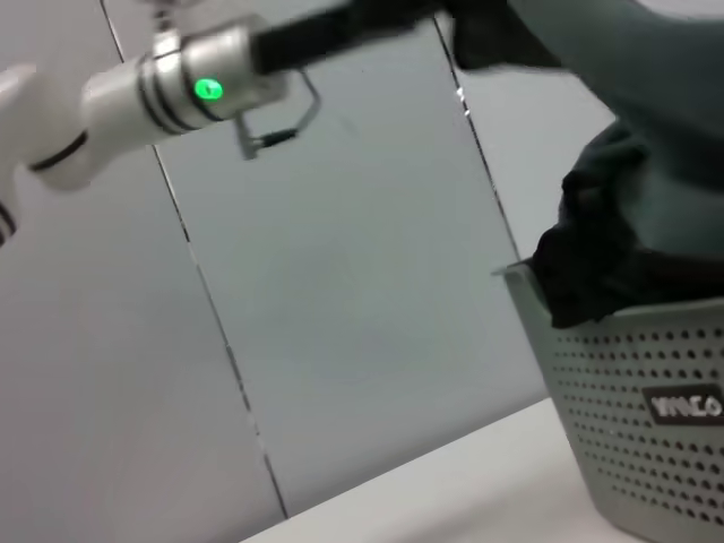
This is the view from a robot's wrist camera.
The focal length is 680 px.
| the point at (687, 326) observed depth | 335 mm |
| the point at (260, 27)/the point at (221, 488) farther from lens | the point at (221, 488) |
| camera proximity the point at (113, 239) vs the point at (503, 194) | the point at (113, 239) |
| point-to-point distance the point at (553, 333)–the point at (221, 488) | 447 mm |
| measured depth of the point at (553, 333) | 450 mm |
